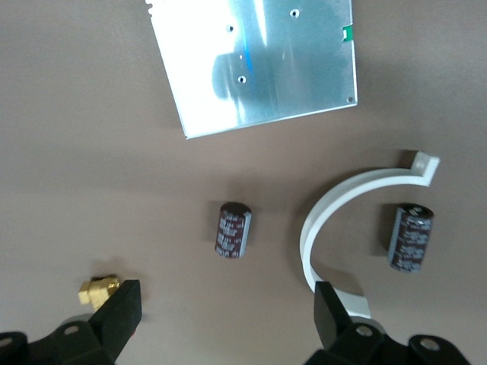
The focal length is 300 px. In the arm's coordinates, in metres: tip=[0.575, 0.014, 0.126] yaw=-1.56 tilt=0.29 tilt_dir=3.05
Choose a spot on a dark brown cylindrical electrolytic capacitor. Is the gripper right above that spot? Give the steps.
Dark brown cylindrical electrolytic capacitor: pixel (236, 214)
Spot straight below the gripper: (238, 201)
Error right in the picture ≈ -0.001 m
Error up in the picture ≈ -0.005 m
Picture right, in the arm's axes = (cos(yaw), sin(yaw)) = (cos(-1.56), sin(-1.56)) = (0.011, -1.000)
Picture up, in the arm's axes = (-sin(yaw), cos(yaw)) = (1.000, 0.011)
Move = error right · picture right + error up · picture up = -0.001 · (0.011, -1.000) + (-0.005) · (1.000, 0.011) = (-0.005, 0.001) m
Goal = tip + move = (0.575, 0.014) + (-0.005, 0.001) = (0.570, 0.015) m
Distance to move = √((-0.005)² + 0.001²) = 0.005 m
Lined up (within 0.02 m)? 0.005 < 0.02, so yes
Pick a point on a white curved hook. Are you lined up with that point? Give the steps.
White curved hook: pixel (420, 175)
Spot straight below the gripper: (238, 201)
Error right in the picture ≈ 0.156 m
Error up in the picture ≈ 0.032 m
Picture right, in the arm's axes = (cos(yaw), sin(yaw)) = (cos(-1.56), sin(-1.56)) = (0.011, -1.000)
Picture up, in the arm's axes = (-sin(yaw), cos(yaw)) = (1.000, 0.011)
Move = error right · picture right + error up · picture up = 0.156 · (0.011, -1.000) + 0.032 · (1.000, 0.011) = (0.034, -0.156) m
Goal = tip + move = (0.575, 0.014) + (0.034, -0.156) = (0.609, -0.142) m
Distance to move = √(0.034² + (-0.156)²) = 0.160 m
Lined up (within 0.02 m)? 0.160 ≥ 0.02, so no
